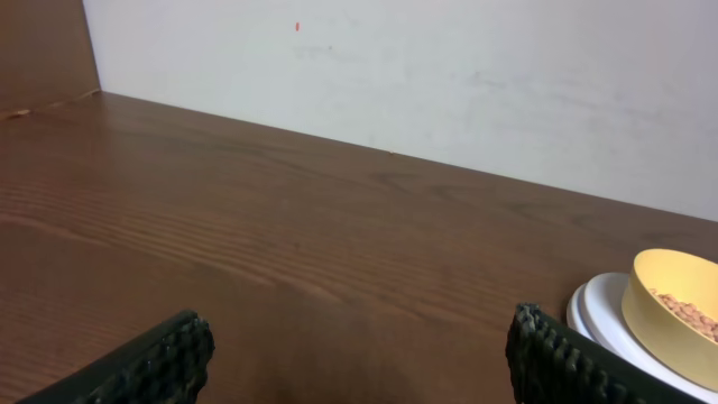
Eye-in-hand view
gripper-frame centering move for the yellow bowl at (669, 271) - Right: 27.6 centimeters, down: 12.4 centimeters
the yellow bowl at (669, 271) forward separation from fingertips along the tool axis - 19.4 centimeters
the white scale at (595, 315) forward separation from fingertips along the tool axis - 16.5 centimeters
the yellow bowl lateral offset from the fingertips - Right: 27.6 centimeters
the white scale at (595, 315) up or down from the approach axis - Down
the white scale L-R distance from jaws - Right: 20.0 centimeters
